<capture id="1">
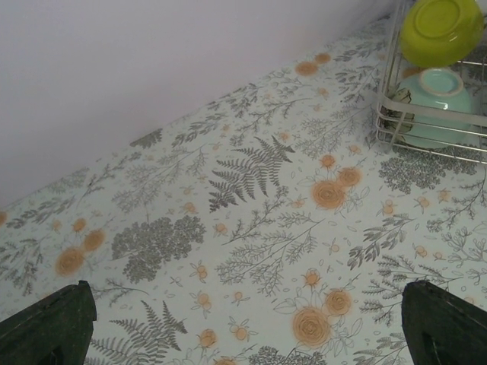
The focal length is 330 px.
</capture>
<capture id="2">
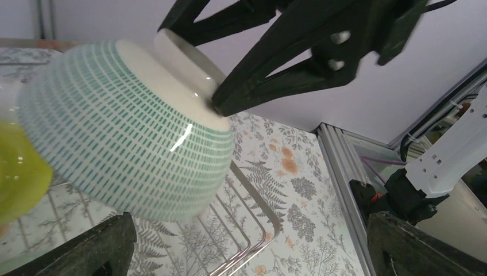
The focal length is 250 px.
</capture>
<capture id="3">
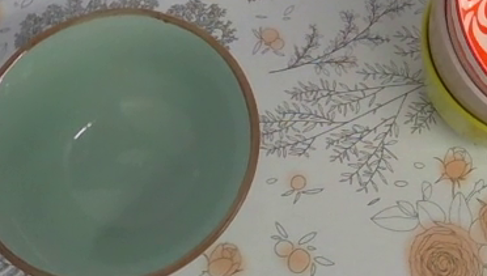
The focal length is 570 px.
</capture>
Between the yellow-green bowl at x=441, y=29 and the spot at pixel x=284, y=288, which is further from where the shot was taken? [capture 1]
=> Of the pair the spot at pixel x=284, y=288 and the yellow-green bowl at x=441, y=29, the one farther out is the yellow-green bowl at x=441, y=29.
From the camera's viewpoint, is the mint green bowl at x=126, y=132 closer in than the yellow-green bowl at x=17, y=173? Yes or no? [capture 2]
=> yes
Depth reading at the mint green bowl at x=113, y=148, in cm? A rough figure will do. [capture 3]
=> The camera is separated from the mint green bowl at x=113, y=148 by 28cm.
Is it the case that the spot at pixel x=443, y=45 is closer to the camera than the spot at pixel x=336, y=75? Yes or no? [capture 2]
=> no
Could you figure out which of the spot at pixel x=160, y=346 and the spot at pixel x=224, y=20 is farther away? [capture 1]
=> Comparing the spot at pixel x=160, y=346 with the spot at pixel x=224, y=20, the object at greater depth is the spot at pixel x=224, y=20.
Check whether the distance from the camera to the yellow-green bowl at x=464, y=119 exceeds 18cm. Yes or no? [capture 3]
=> yes
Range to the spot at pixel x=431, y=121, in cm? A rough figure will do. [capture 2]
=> Measured from the camera, the spot at pixel x=431, y=121 is 76cm away.
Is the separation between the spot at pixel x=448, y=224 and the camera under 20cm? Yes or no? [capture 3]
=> no
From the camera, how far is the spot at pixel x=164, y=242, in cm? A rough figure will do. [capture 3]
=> From the lens, the spot at pixel x=164, y=242 is about 24cm away.
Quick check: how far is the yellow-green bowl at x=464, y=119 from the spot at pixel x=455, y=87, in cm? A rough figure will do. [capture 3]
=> distance from the yellow-green bowl at x=464, y=119 to the spot at pixel x=455, y=87 is roughly 2cm
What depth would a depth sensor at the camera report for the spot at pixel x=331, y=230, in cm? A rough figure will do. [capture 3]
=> From where the picture was taken, the spot at pixel x=331, y=230 is about 30cm away.
